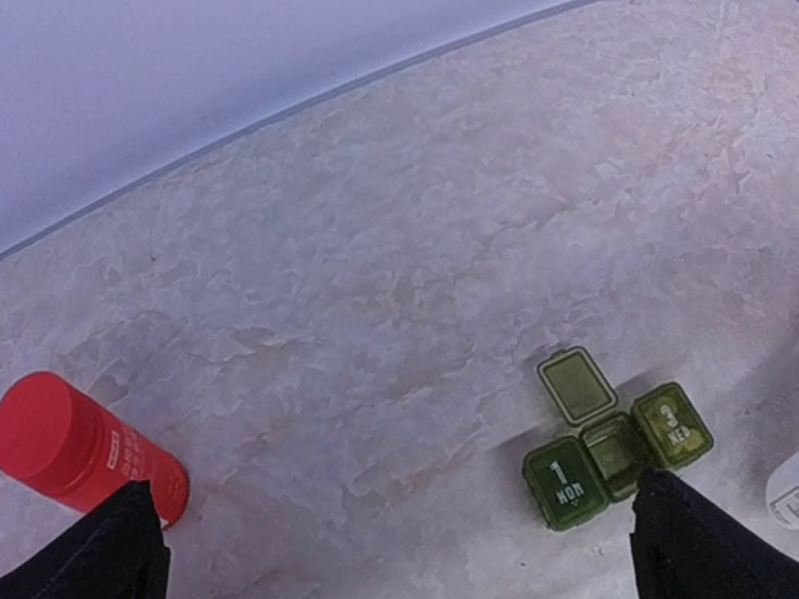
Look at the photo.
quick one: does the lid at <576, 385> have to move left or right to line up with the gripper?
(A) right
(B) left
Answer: (B) left
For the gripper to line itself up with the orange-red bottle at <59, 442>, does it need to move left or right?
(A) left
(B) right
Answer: (A) left
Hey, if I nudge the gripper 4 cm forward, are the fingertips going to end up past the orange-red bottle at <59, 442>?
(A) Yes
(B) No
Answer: (B) No
